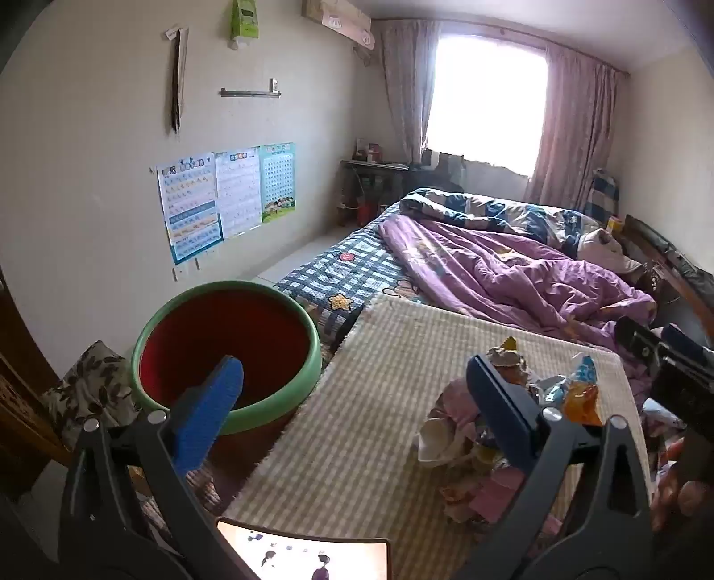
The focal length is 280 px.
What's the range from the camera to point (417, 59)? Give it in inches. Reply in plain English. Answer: Measured from the camera, point (417, 59) is 80.6in away.
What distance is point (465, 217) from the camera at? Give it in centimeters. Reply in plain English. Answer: Point (465, 217) sits 165.4cm from the camera.
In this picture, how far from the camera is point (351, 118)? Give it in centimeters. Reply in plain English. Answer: The camera sees point (351, 118) at a depth of 255.5cm.
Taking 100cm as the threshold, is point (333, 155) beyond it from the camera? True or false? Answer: true
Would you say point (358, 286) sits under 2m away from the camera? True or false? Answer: true
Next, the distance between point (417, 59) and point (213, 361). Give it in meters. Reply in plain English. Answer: The distance separating point (417, 59) and point (213, 361) is roughly 3.010m.
